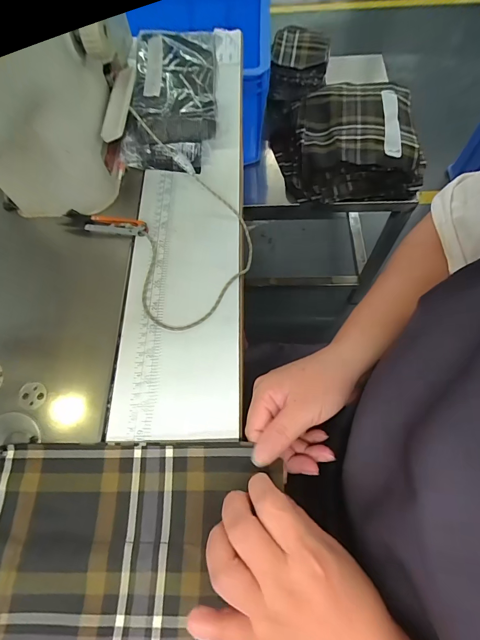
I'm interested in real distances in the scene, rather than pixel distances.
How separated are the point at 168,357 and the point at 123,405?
0.058 meters

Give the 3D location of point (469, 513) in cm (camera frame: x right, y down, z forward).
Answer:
(11.9, 10.0, 17.8)

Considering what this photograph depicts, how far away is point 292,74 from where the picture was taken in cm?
70.5

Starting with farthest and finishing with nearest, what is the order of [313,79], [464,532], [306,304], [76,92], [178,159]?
[306,304], [313,79], [178,159], [76,92], [464,532]

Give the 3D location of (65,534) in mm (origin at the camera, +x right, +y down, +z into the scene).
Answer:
(-137, 168, 271)

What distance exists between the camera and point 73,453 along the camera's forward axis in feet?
0.974

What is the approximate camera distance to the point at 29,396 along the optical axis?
322 millimetres

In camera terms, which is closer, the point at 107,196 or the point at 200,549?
the point at 200,549

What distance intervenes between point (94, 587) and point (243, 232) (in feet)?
1.137

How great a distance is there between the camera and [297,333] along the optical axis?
43.09 inches

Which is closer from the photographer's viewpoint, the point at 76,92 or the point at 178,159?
the point at 76,92

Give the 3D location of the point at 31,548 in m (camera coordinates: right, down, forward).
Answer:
(-0.161, 0.177, 0.268)

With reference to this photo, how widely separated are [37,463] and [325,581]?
244 mm

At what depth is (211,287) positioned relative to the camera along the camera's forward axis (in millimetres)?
375

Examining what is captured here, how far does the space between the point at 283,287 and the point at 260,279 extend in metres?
0.074

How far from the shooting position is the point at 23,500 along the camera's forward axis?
284mm

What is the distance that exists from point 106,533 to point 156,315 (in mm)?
191

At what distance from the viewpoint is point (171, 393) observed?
319 mm

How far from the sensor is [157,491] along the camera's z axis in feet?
0.925

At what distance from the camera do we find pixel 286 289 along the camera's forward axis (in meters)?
1.036

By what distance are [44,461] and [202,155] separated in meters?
0.362

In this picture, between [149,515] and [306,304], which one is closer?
[149,515]

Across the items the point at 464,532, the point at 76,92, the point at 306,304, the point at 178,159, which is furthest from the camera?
the point at 306,304
